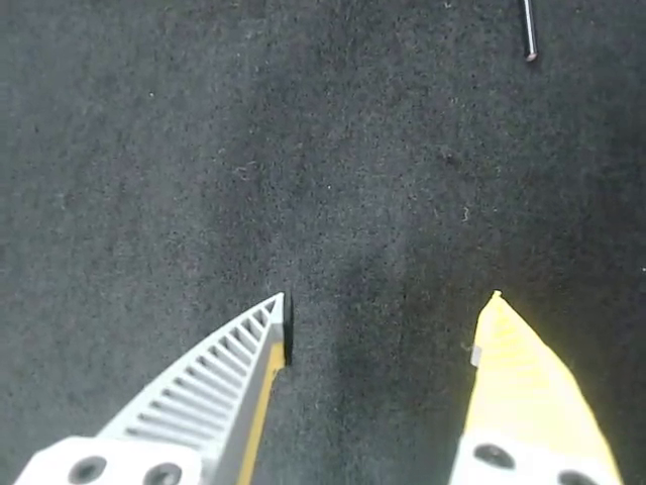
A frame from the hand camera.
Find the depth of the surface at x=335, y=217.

I'd estimate 159 millimetres.

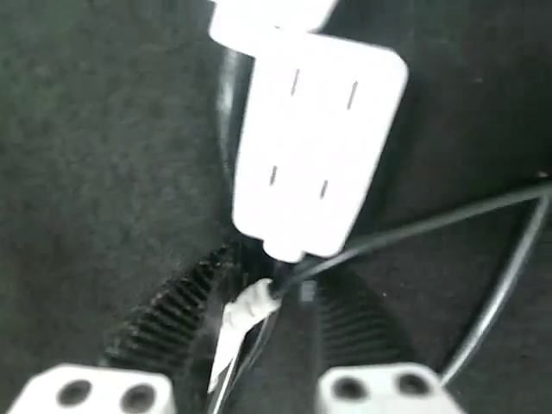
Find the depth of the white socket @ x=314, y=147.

I'd estimate 106 millimetres.

